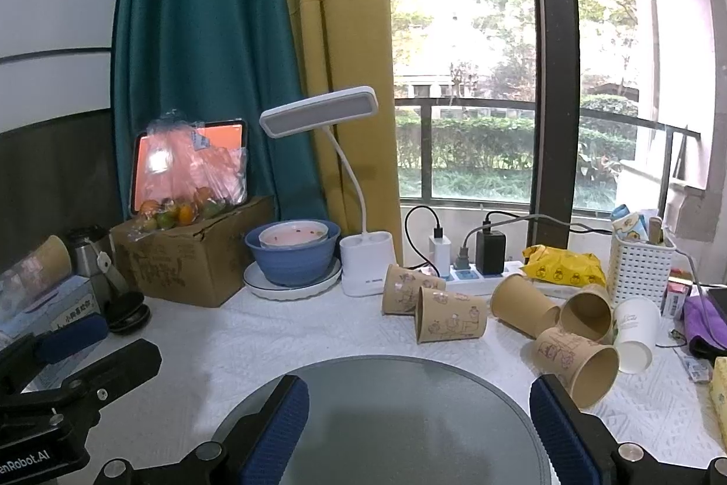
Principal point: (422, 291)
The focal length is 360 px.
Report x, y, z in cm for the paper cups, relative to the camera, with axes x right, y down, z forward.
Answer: (4.1, 3.8, 43.8)
